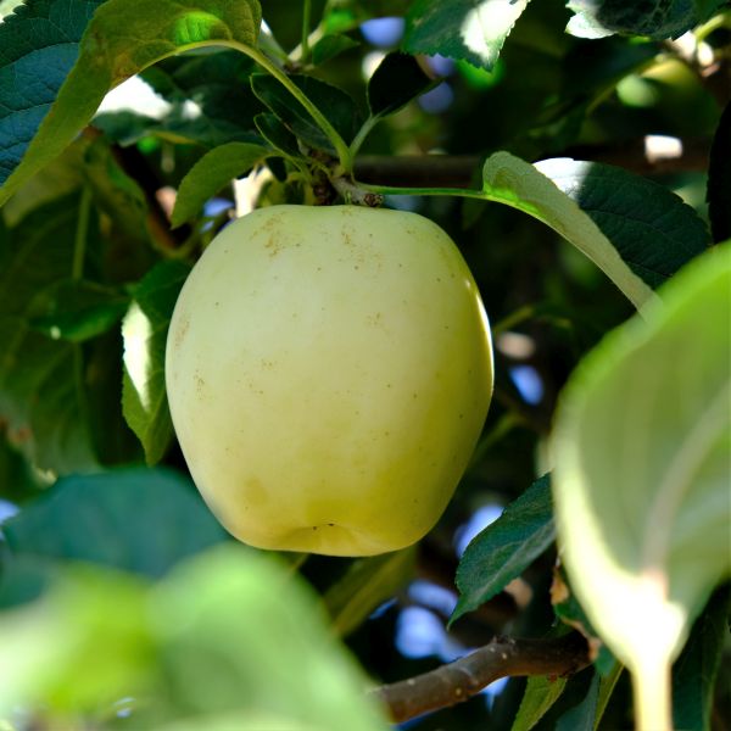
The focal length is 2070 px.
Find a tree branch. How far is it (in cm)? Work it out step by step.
Position in the image: (472, 165)
Edge pixels: (357, 172), (708, 152)
Apparent size = sqrt((708 - 357)**2 + (172 - 152)**2) = 352 px
Real size ~ 11.0 cm
Depth = focal length * real size / apparent size = 2070 * 11.0 / 352 = 64.7 cm
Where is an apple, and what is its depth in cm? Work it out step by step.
Position in the image: (329, 378)
Edge pixels: (319, 551), (339, 207)
Apparent size = sqrt((339 - 319)**2 + (551 - 207)**2) = 345 px
Real size ~ 7.6 cm
Depth = focal length * real size / apparent size = 2070 * 7.6 / 345 = 45.6 cm
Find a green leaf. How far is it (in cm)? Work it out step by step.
Position in the image: (149, 356)
Edge pixels: (149, 463), (156, 266)
Apparent size = sqrt((156 - 149)**2 + (463 - 266)**2) = 197 px
Real size ~ 5.2 cm
Depth = focal length * real size / apparent size = 2070 * 5.2 / 197 = 54.6 cm
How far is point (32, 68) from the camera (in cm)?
49.9
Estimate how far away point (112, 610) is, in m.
0.291
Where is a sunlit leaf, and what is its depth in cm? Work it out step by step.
Position in the image: (652, 473)
Edge pixels: (641, 721), (688, 264)
Apparent size = sqrt((688 - 641)**2 + (721 - 264)**2) = 459 px
Real size ~ 7.7 cm
Depth = focal length * real size / apparent size = 2070 * 7.7 / 459 = 34.7 cm
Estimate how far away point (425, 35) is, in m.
0.511
